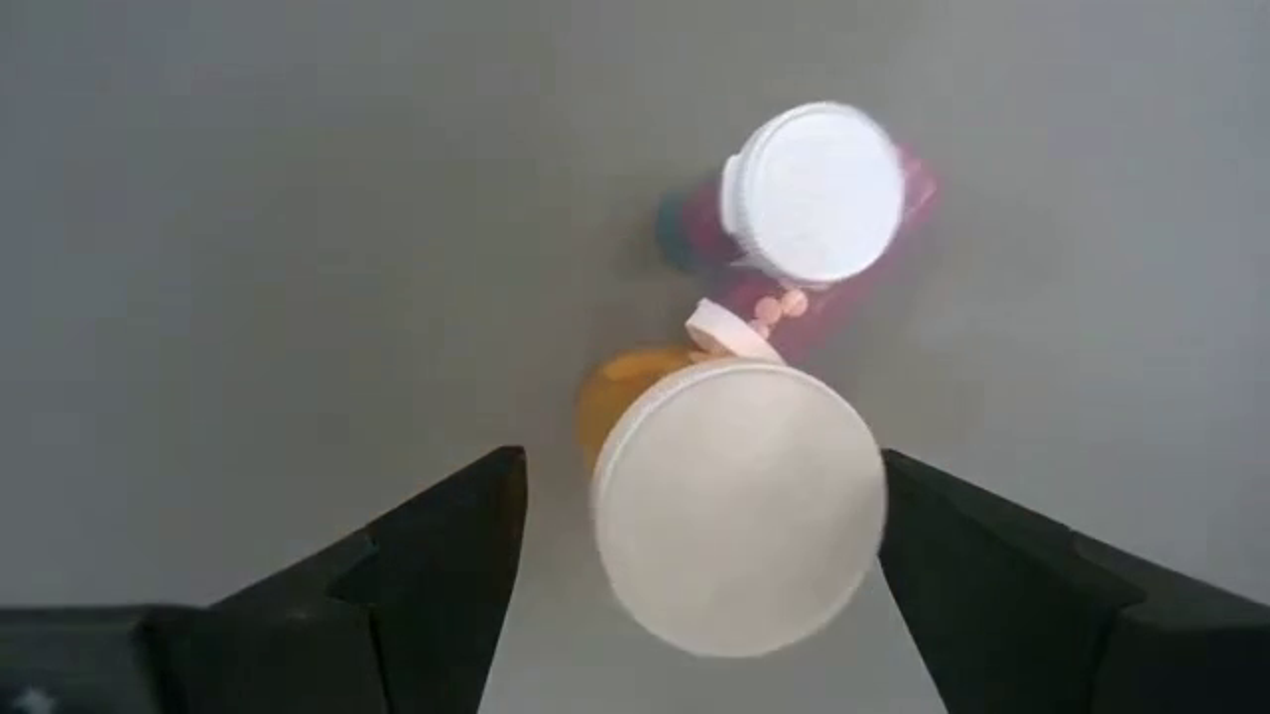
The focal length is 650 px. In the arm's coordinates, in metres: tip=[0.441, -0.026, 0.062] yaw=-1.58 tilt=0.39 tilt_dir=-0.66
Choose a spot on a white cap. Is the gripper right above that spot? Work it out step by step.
White cap: pixel (739, 504)
Where the gripper would land: (700, 475)
Gap right in the picture ≈ 0.000 m
Gap up in the picture ≈ 0.000 m
Picture right, in the arm's axes = (cos(yaw), sin(yaw)) = (cos(-1.58), sin(-1.58)) = (-0.009, -1.000)
Picture up, in the arm's axes = (-sin(yaw), cos(yaw)) = (1.000, -0.009)
Move = gap right × picture right + gap up × picture up = 0.000 × (-0.009, -1.000) + 0.000 × (1.000, -0.009) = (0.000, 0.000) m
New position = tip + move = (0.441, -0.026) + (0.000, 0.000) = (0.441, -0.026) m
Length of the move = √(0.000² + 0.000²) = 0.000 m
Lined up (within 0.02 m)? 0.000 < 0.02, so yes
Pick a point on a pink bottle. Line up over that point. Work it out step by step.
Pink bottle: pixel (814, 189)
Where the gripper would land: (700, 475)
Gap right in the picture ≈ 0.012 m
Gap up in the picture ≈ 0.045 m
Picture right, in the arm's axes = (cos(yaw), sin(yaw)) = (cos(-1.58), sin(-1.58)) = (-0.009, -1.000)
Picture up, in the arm's axes = (-sin(yaw), cos(yaw)) = (1.000, -0.009)
Move = gap right × picture right + gap up × picture up = 0.012 × (-0.009, -1.000) + 0.045 × (1.000, -0.009) = (0.045, -0.012) m
New position = tip + move = (0.441, -0.026) + (0.045, -0.012) = (0.486, -0.038) m
Length of the move = √(0.045² + (-0.012)²) = 0.047 m
Lined up to begin with (within 0.02 m)? 0.047 ≥ 0.02, so no
